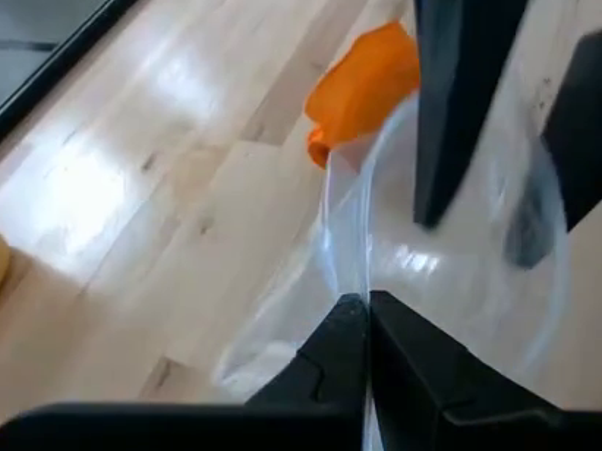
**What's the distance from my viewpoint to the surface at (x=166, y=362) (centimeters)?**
About 29.9 centimeters

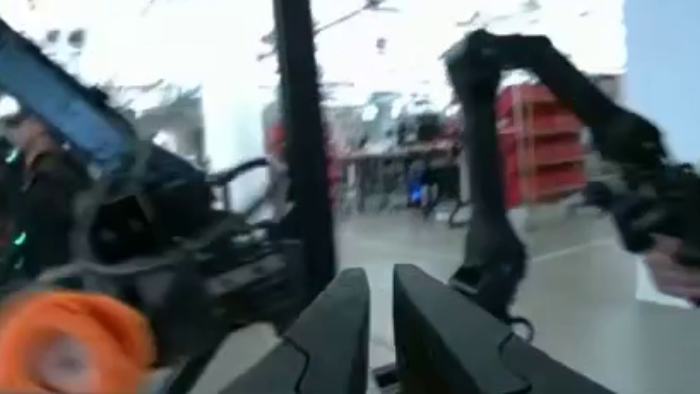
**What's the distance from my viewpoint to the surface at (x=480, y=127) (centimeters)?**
About 68.8 centimeters

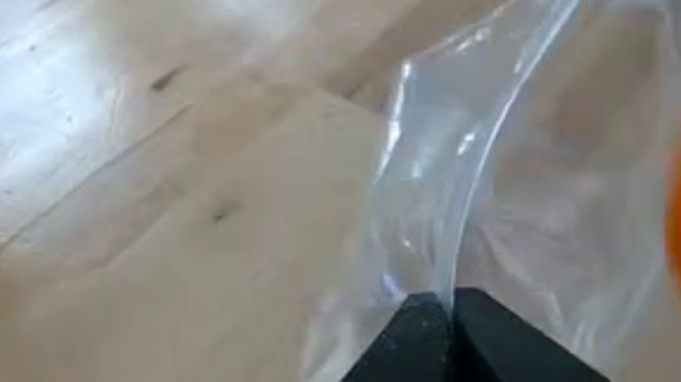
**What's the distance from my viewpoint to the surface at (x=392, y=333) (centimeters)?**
About 8.9 centimeters

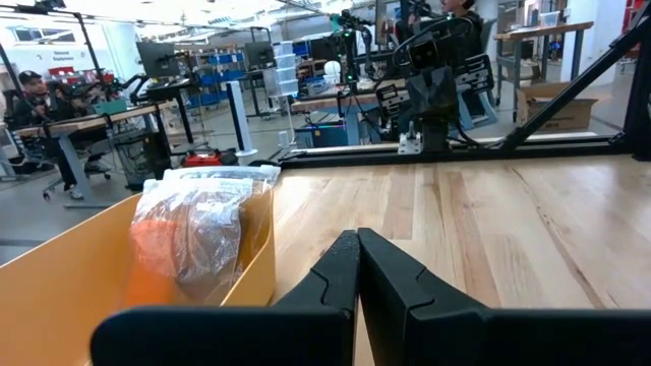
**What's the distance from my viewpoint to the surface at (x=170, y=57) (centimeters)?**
About 460.3 centimeters

